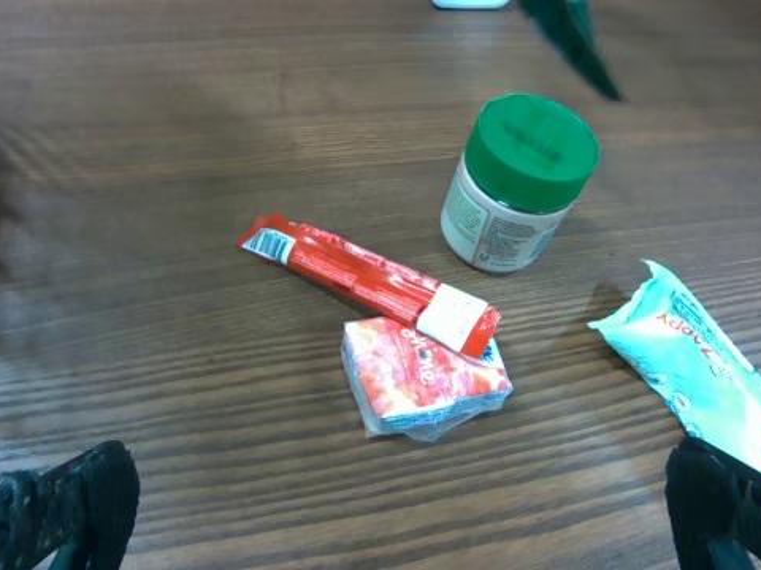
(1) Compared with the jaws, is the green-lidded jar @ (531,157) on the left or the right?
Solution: Right.
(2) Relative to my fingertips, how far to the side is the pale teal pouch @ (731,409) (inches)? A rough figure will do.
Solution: 7 inches to the right.
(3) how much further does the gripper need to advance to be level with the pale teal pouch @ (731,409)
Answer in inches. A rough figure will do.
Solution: 6 inches.
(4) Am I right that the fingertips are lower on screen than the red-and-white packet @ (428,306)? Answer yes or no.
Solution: Yes.
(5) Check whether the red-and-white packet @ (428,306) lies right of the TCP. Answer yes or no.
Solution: Yes.
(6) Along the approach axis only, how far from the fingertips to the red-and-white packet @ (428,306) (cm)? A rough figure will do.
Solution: 15 centimetres.
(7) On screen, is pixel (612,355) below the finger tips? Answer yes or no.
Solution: No.
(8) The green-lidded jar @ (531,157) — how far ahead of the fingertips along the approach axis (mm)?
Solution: 185 millimetres.
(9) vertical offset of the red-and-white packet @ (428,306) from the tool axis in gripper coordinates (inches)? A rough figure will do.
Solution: 2 inches down.
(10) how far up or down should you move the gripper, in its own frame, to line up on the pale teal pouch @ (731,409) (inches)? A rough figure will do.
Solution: 4 inches down.
